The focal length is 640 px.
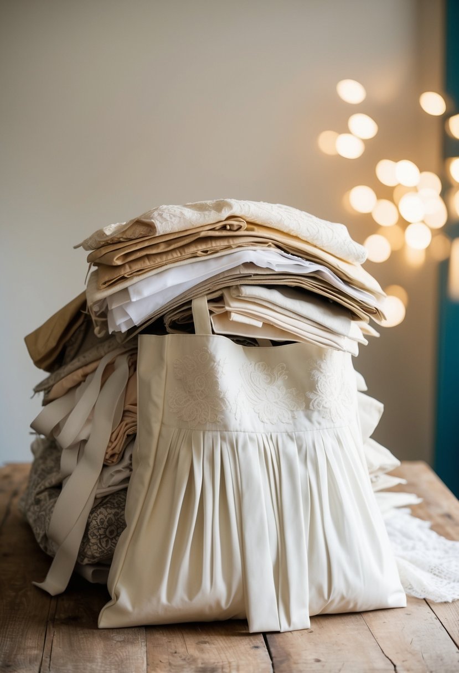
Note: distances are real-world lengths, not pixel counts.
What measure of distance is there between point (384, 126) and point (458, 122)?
31 centimetres

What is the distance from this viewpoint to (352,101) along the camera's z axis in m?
2.66

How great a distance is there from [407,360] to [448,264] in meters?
0.44

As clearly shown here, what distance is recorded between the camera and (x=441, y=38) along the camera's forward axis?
8.42 feet

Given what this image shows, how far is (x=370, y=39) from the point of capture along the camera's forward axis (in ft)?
8.63

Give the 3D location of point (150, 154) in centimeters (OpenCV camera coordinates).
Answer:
(-32, -74, 262)

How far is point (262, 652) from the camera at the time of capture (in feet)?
3.75

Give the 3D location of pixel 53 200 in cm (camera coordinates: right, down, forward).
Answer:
(-71, -55, 260)

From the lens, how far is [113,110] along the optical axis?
2.60m

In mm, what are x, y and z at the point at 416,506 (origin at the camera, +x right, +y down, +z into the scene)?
(571, 519, 1964)

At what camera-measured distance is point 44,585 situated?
1398 millimetres

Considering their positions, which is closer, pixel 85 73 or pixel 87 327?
pixel 87 327

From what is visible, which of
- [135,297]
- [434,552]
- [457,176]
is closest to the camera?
[135,297]

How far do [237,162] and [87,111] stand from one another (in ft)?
2.09

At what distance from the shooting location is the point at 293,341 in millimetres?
1398

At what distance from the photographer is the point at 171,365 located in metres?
1.26

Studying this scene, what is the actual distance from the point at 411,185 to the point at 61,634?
7.04ft

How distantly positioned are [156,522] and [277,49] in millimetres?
2092

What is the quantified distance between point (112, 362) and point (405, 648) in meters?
0.85

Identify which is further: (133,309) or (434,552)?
(434,552)

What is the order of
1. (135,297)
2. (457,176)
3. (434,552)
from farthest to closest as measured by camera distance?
(457,176), (434,552), (135,297)

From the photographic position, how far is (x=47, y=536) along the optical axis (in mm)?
1483

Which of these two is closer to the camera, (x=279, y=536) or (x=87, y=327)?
(x=279, y=536)
